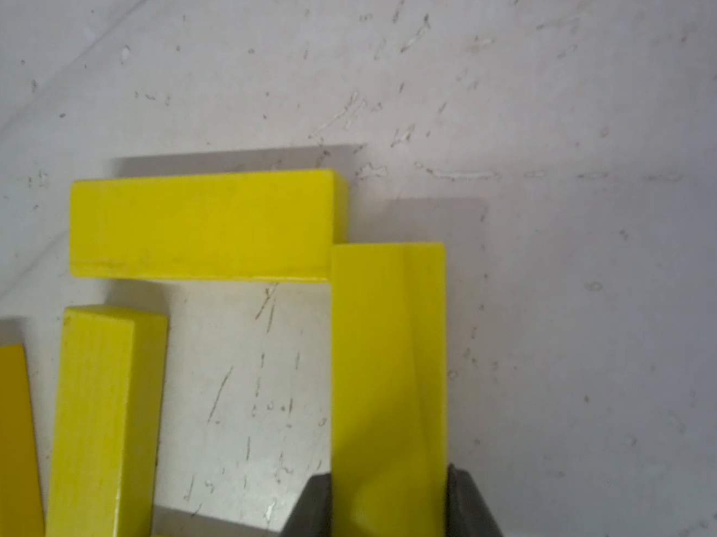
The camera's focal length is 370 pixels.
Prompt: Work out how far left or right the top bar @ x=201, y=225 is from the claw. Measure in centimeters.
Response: Left: 5.5 centimeters

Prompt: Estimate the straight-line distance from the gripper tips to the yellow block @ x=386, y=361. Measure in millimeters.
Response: 36 millimeters

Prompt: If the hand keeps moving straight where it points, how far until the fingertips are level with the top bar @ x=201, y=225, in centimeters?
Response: 4.0 centimeters

